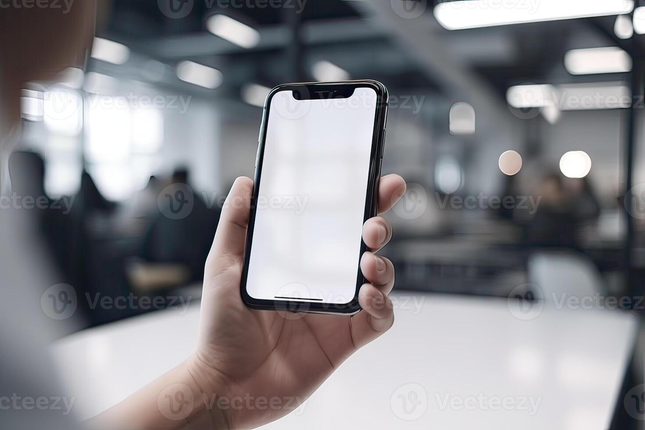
What's the z-distance of the smartphone from the camera? No need to be exact. 16in
I need the actual distance from the spot at pixel x=257, y=294 to the smartphone located at x=314, y=195, not the on-screen one. No need to be exact. 3in
Quick sanity check: the spot at pixel x=263, y=247 more than 30in out from the camera? True or false? False
Does the spot at pixel x=299, y=261 fall at a range of less than 30in from the camera? True or false? True
What's the range from the camera to the spot at pixel x=257, y=294? No need to be exact. 16in
